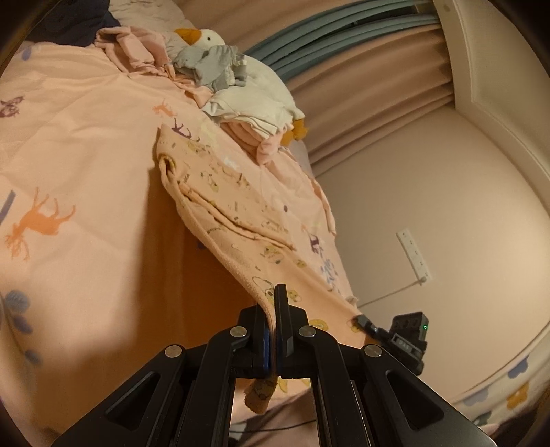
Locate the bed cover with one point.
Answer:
(86,138)

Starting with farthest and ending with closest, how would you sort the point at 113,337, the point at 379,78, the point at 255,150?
the point at 379,78, the point at 255,150, the point at 113,337

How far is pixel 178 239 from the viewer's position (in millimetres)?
249

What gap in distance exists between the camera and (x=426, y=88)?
118.2 cm

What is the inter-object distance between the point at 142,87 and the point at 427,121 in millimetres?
2200

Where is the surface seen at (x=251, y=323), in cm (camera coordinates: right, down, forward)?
(-1.0, 3.8, 8.8)

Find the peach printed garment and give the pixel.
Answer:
(241, 213)

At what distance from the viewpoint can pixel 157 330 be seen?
6.51 inches

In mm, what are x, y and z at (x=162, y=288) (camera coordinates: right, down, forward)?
(-117, 55, 195)

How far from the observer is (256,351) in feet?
0.24

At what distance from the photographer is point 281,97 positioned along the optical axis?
0.84 meters

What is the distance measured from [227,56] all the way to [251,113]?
272mm

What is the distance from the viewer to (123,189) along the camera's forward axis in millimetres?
203

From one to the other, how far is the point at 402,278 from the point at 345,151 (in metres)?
1.18

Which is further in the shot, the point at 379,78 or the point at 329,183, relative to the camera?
the point at 329,183

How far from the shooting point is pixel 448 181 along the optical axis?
1183 mm

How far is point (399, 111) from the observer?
1.41m

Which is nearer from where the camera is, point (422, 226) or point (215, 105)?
point (215, 105)

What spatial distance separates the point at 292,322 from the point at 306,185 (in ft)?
2.90
